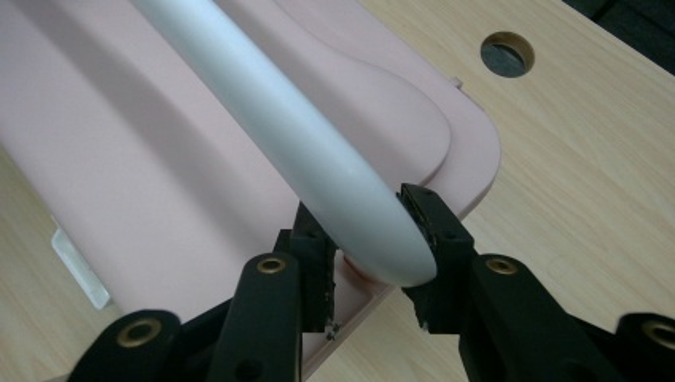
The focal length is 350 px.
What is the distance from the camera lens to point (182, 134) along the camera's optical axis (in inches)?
4.97

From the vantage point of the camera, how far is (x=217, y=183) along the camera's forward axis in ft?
0.38

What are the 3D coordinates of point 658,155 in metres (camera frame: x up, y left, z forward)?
(0.030, -0.271, 0.290)

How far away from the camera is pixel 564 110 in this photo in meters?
0.30

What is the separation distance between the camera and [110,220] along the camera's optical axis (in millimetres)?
110

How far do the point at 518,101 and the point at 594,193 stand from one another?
3.90 inches

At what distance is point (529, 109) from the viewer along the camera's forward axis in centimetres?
30.3

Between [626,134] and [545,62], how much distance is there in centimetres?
9.2

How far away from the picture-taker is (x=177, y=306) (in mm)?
97

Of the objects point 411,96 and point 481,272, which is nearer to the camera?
point 481,272

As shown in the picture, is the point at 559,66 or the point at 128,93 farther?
the point at 559,66

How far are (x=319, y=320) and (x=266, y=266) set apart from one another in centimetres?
1.7

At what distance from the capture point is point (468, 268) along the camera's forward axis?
0.07 m

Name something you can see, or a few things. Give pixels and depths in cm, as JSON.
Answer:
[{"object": "lid", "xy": [120, 159], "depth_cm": 12.1}, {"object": "rounded white bar", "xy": [319, 159], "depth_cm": 6.1}]

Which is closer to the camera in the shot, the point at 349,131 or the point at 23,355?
the point at 349,131

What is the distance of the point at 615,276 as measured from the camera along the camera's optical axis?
0.26m

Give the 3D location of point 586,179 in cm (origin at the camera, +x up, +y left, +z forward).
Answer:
(0.9, -20.7, 28.5)

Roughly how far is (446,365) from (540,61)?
0.907ft
